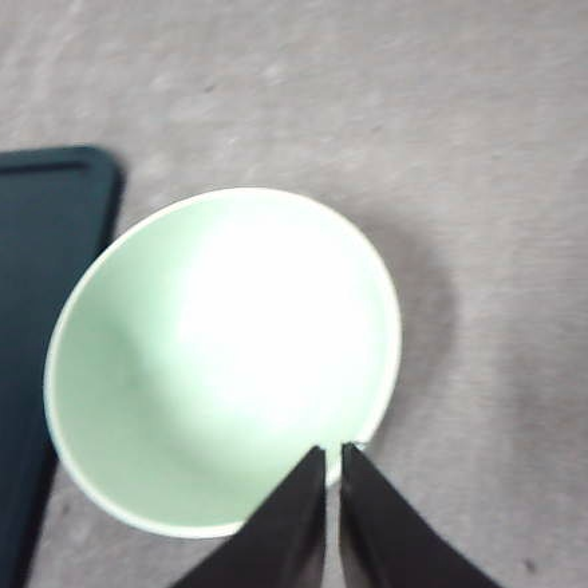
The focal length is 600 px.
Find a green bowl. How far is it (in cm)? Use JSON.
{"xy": [227, 342], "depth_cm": 28.9}
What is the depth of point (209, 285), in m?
0.30
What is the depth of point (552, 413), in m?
0.24
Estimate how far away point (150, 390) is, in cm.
28.5
